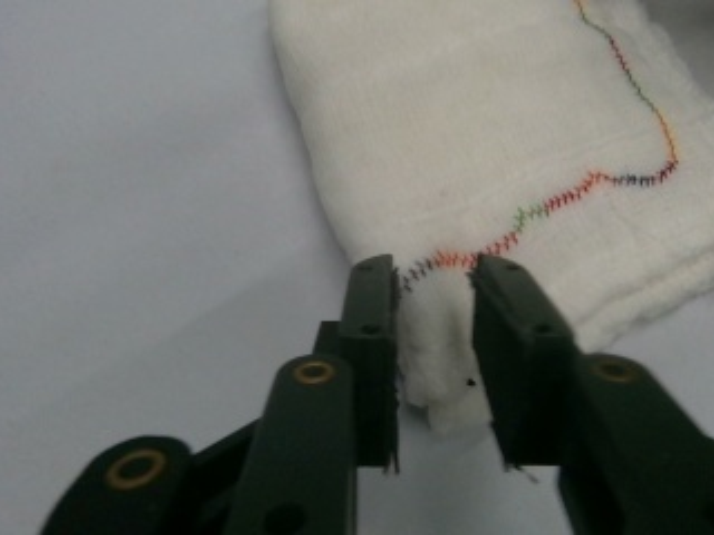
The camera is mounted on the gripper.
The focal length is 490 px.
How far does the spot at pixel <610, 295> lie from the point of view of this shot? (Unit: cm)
11.9 cm
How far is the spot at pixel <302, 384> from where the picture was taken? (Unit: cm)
6.7 cm
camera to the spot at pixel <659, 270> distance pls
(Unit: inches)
5.1 in
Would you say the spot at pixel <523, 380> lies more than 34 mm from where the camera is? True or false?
true
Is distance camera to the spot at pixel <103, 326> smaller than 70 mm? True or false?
false
